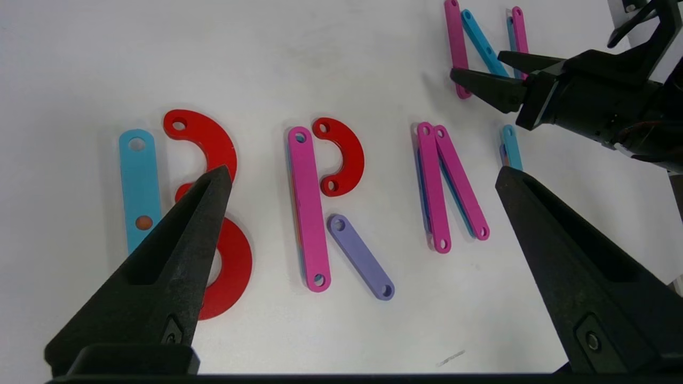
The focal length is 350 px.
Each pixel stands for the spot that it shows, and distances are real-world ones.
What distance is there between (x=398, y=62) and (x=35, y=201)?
322 mm

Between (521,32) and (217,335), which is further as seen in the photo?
(521,32)

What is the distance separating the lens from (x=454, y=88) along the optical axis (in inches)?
15.58

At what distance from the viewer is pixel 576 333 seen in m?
0.082

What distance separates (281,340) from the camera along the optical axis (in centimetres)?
25.3

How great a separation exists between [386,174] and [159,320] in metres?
0.273

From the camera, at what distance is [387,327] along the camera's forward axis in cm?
29.8

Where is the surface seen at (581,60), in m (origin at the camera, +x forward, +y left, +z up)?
(0.300, -0.214, 0.113)

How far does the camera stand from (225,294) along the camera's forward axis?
0.766 feet

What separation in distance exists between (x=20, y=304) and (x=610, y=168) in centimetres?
71.2

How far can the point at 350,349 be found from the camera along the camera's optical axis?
0.278 meters

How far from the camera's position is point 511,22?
47.8 centimetres

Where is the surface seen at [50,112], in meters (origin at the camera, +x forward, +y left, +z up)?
(0.210, 0.177, 0.047)

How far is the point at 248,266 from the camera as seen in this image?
0.800 ft

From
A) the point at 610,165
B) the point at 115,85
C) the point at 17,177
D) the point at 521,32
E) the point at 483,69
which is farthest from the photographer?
the point at 610,165

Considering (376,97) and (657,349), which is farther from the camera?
(376,97)

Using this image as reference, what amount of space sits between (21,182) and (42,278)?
0.187 ft

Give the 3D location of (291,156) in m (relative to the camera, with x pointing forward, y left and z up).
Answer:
(0.273, 0.037, 0.026)

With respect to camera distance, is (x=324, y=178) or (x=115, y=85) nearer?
(x=115, y=85)

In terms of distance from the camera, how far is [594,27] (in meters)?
0.609

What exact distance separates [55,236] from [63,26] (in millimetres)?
136

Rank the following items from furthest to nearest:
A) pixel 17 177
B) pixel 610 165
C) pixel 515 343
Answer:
pixel 610 165 → pixel 515 343 → pixel 17 177

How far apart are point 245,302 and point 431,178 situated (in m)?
0.207
